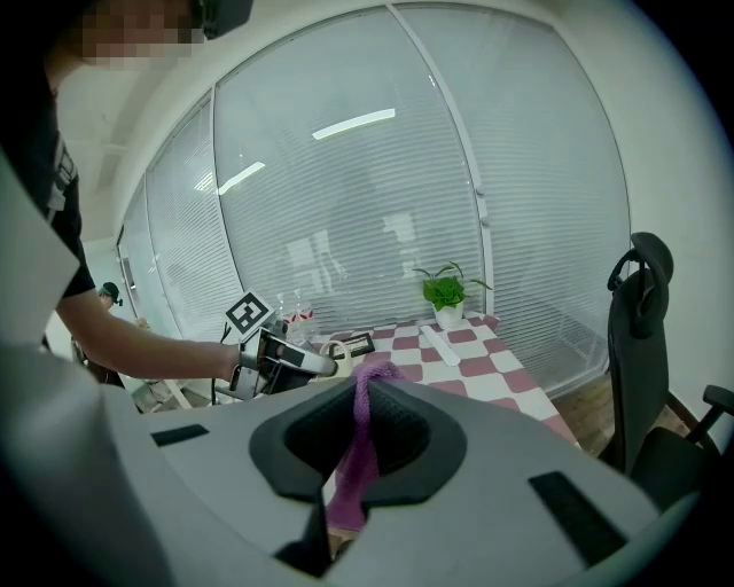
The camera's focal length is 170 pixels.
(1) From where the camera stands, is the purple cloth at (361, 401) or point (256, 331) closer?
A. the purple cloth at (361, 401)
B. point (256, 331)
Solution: A
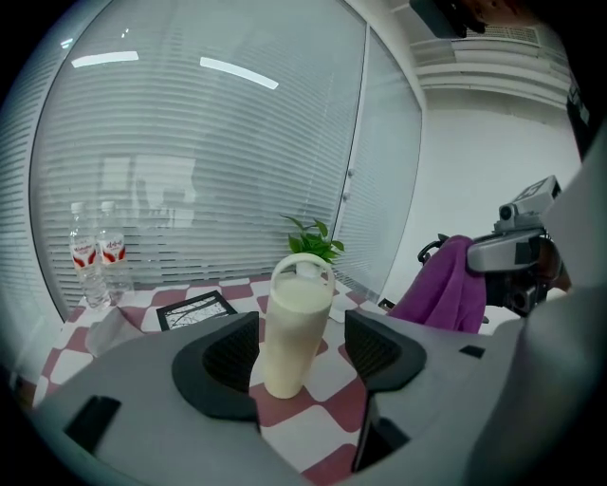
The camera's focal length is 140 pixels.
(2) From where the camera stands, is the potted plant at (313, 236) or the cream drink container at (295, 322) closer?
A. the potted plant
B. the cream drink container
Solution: B
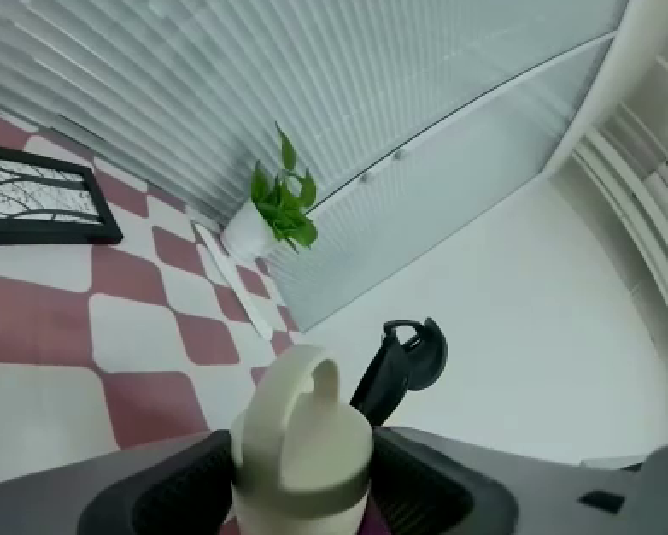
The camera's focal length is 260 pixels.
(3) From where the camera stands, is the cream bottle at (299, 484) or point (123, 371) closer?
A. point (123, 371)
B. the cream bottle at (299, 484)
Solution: B
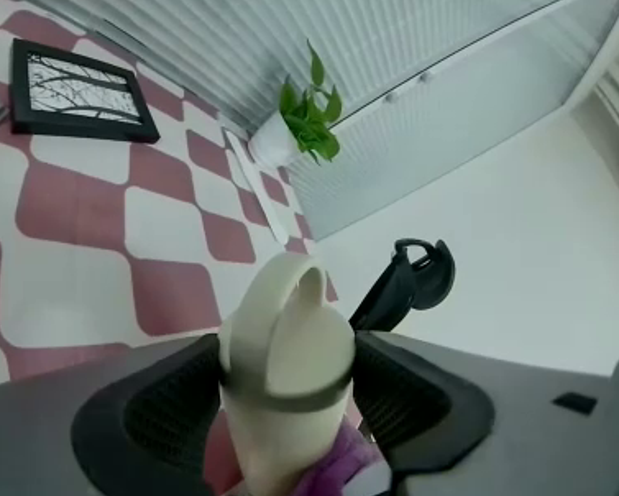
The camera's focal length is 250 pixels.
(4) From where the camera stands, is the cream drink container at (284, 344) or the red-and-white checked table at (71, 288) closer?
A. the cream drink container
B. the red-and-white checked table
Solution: A
